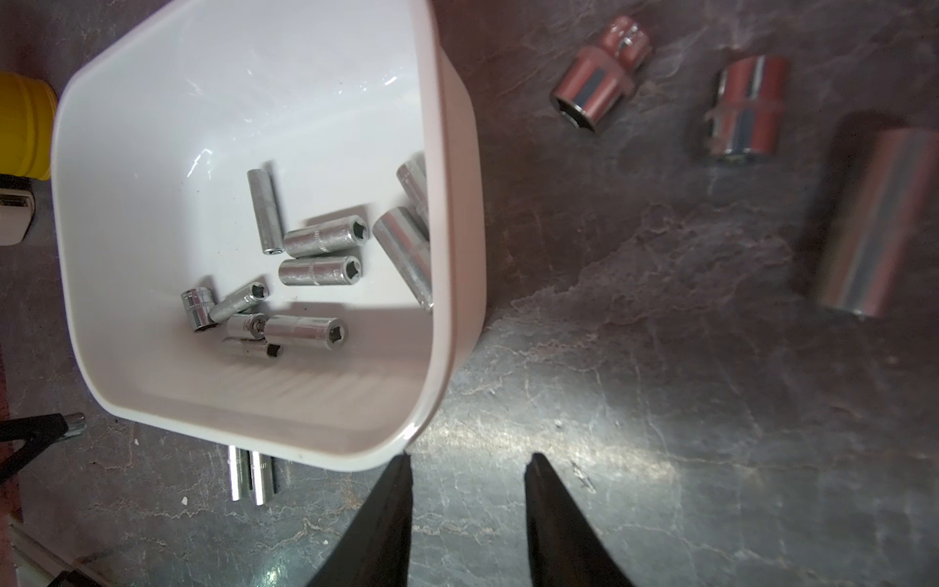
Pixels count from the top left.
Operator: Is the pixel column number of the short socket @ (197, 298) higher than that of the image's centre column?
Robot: no
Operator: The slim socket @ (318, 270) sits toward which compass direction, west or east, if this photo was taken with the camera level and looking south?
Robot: east
